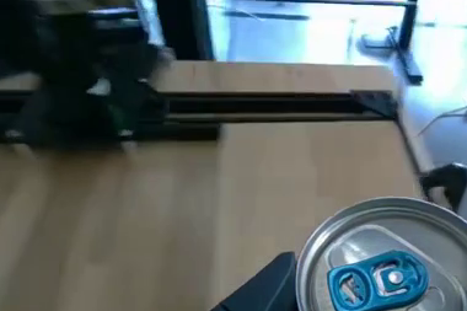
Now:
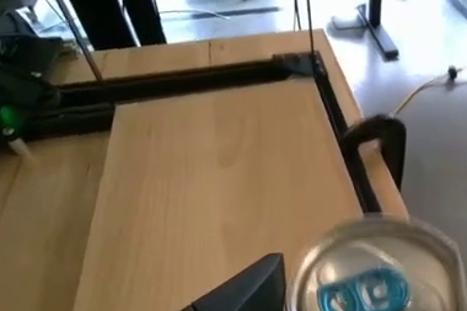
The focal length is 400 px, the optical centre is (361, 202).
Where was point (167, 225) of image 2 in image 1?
[278, 242]
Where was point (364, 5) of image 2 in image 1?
[395, 28]
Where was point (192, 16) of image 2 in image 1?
[227, 13]
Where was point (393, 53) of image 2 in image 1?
[417, 78]
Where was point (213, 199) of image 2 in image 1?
[315, 223]
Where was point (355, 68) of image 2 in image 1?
hidden
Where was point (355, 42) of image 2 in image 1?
[382, 62]
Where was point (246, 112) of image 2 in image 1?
[336, 145]
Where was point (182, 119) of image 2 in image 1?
[281, 145]
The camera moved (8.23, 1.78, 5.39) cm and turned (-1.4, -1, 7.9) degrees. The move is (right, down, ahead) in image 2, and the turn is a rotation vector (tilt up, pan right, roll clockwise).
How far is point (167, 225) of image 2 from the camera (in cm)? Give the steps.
Same point in image 1: (278, 242)
Lens distortion: small
Without the rotation = (278, 242) rotated by (1.4, 1, -7.9) degrees = (291, 243)
Shift in x = 291 - 167 = 124 px
Pixels from centre = 291 - 361 = -70 px
Depth = (focal length * move right - pixels from centre * move ahead) / shift = (400 * 8.23 - (-70) * 5.39) / 124 = (3292 - (-377.3)) / 124 = 3669.3 / 124 = 29.6 cm
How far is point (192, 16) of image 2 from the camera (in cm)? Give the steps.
Same point in image 1: (227, 13)
Lens distortion: small
Without the rotation = (227, 13) rotated by (1.4, 1, -7.9) degrees = (208, 22)
Shift in x = 208 - 192 = 16 px
Pixels from centre = 208 - 361 = -153 px
Depth = (focal length * move right - pixels from centre * move ahead) / shift = (400 * 8.23 - (-153) * 5.39) / 16 = (3292 - (-824.67)) / 16 = 4116.67 / 16 = 257.3 cm
